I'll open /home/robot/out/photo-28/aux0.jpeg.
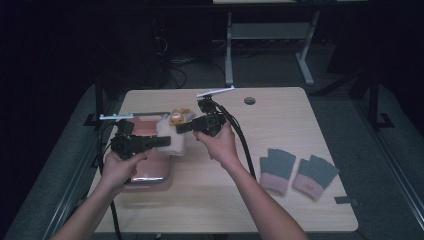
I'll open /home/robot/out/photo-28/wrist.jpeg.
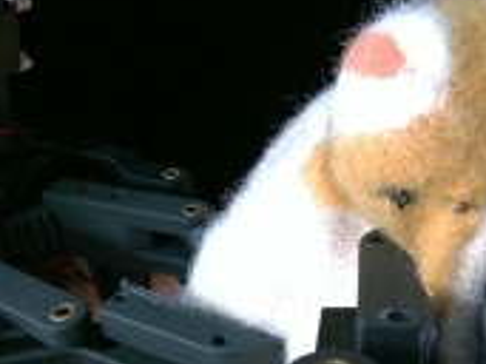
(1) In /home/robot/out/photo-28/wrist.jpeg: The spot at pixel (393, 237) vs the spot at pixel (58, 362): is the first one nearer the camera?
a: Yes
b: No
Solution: a
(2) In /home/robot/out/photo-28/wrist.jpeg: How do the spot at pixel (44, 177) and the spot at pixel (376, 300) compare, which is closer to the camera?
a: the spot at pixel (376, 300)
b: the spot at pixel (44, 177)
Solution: a
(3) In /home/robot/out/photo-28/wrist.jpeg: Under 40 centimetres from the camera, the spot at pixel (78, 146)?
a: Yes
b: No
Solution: a
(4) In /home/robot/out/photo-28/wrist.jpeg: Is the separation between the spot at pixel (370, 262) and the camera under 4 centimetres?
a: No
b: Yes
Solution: a
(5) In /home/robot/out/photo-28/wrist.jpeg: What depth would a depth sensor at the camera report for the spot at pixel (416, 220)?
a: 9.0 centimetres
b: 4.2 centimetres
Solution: a
